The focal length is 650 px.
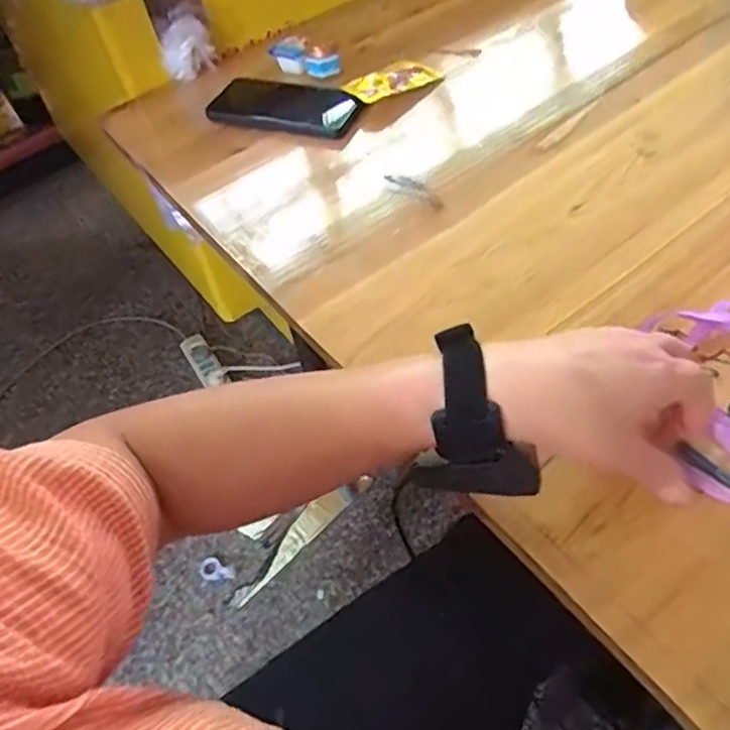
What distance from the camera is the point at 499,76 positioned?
0.712m

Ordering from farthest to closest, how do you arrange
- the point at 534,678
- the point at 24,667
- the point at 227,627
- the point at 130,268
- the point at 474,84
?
the point at 130,268 > the point at 227,627 > the point at 474,84 > the point at 534,678 > the point at 24,667

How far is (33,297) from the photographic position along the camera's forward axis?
163.9 cm

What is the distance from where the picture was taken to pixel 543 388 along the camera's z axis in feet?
1.072

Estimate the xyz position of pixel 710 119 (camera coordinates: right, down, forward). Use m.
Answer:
(0.325, -0.231, 0.610)

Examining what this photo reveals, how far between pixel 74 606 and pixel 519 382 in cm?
22.1

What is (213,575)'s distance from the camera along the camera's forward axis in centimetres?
115.8

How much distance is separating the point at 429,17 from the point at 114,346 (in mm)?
1076

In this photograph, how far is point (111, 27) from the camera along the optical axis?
707 mm

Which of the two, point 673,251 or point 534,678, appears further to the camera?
point 534,678

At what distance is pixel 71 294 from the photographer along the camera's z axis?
66.14 inches

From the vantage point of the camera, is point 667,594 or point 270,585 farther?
point 270,585

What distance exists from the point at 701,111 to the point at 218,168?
1.554 feet

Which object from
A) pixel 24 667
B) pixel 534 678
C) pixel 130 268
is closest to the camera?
pixel 24 667

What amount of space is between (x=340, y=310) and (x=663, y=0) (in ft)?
1.998

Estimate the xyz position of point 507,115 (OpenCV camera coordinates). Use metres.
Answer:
(0.152, -0.265, 0.689)

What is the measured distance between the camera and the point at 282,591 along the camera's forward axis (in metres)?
1.141

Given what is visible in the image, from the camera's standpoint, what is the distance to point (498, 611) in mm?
595

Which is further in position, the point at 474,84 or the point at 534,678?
the point at 474,84

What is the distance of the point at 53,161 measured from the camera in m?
2.014

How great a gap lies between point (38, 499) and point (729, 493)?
355 millimetres

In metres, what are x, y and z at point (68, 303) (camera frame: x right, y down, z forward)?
(-0.772, -0.159, 1.683)

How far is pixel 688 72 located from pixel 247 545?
38.69 inches
